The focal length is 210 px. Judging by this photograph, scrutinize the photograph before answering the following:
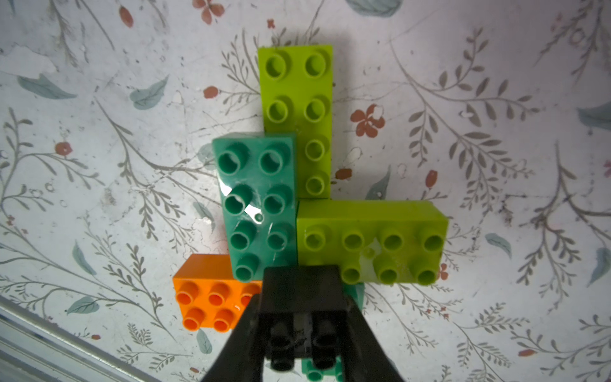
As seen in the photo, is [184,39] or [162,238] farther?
[162,238]

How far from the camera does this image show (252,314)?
80mm

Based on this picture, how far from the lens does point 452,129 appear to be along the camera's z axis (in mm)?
113

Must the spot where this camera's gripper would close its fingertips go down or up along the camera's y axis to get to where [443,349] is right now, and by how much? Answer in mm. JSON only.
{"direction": "down", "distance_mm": 66}

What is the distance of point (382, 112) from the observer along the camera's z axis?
112mm

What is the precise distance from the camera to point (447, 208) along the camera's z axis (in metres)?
0.13

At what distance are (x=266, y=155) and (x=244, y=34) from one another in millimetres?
63

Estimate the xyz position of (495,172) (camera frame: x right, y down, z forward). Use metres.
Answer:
(0.107, -0.008, 0.118)

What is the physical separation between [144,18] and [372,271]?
0.16 m

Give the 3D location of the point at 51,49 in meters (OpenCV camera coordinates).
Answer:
(-0.132, -0.067, 0.112)

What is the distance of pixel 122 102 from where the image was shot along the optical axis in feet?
0.39

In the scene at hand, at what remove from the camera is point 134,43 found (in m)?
0.11

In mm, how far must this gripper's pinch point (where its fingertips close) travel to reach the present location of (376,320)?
94

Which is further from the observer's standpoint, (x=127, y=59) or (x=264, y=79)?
(x=127, y=59)

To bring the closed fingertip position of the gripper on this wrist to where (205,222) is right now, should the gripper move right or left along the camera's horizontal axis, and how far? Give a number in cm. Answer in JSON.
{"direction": "left", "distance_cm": 6.5}

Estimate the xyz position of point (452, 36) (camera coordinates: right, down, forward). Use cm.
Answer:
(7.0, -6.6, 9.9)

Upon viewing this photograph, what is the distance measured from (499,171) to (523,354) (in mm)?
146

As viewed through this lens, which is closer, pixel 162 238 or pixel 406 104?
pixel 406 104

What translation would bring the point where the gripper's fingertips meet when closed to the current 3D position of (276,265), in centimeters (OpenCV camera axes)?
(-1.3, -1.7, 0.3)

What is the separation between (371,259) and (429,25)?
0.341ft

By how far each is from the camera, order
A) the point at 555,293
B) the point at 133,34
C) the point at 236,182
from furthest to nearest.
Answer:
1. the point at 555,293
2. the point at 133,34
3. the point at 236,182

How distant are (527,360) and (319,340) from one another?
20.0cm

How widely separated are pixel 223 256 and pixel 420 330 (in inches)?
6.03

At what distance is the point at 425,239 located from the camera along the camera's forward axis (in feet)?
0.28

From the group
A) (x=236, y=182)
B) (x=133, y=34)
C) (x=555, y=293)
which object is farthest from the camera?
(x=555, y=293)

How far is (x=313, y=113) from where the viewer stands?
0.306 ft

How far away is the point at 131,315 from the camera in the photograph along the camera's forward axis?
174 millimetres
